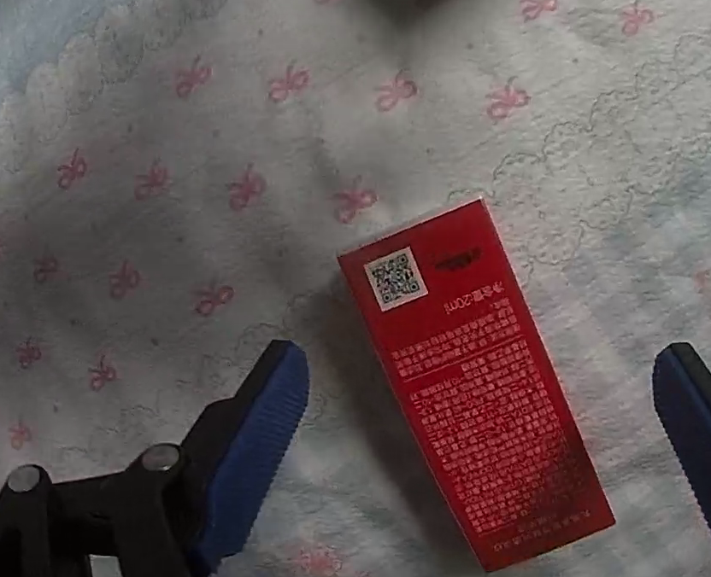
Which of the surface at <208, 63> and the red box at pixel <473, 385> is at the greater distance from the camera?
The surface at <208, 63>
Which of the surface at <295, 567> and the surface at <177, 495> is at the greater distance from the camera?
The surface at <295, 567>
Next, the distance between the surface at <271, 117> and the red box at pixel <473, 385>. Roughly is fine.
About 0.11 metres
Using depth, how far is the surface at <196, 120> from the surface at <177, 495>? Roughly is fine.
About 0.14 metres
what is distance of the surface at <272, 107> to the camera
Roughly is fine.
About 0.18 metres
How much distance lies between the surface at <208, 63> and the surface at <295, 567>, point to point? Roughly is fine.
About 0.19 metres
